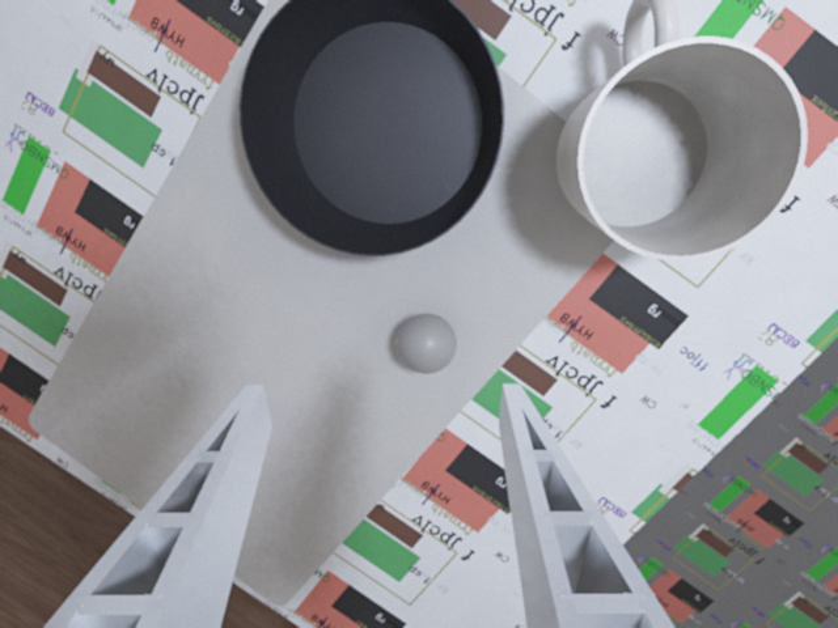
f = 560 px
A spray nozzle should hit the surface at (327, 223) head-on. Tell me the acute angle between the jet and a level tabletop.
18°
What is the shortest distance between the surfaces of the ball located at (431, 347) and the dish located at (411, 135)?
1.9 in
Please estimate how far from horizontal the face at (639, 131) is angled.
0°
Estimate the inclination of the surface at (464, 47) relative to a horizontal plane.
66°
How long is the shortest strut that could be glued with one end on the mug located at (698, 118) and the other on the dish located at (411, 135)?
1.3 in
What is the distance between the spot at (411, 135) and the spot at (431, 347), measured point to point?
5.2 in
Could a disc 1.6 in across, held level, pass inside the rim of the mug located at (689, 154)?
yes
